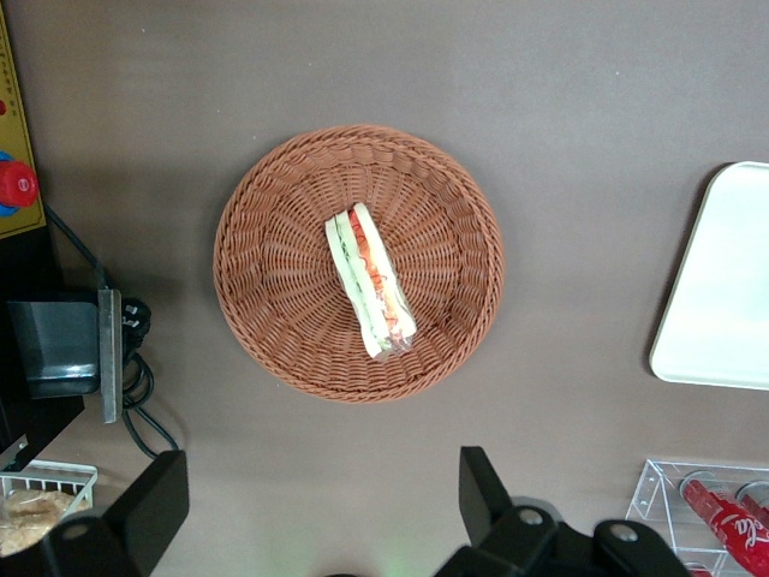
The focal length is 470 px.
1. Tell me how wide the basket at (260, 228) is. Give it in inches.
11.4 in
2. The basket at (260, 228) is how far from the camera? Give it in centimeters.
49.4 cm
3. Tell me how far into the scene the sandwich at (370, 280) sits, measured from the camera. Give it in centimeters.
43.5 cm
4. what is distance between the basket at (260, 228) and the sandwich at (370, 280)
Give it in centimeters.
14.5 cm
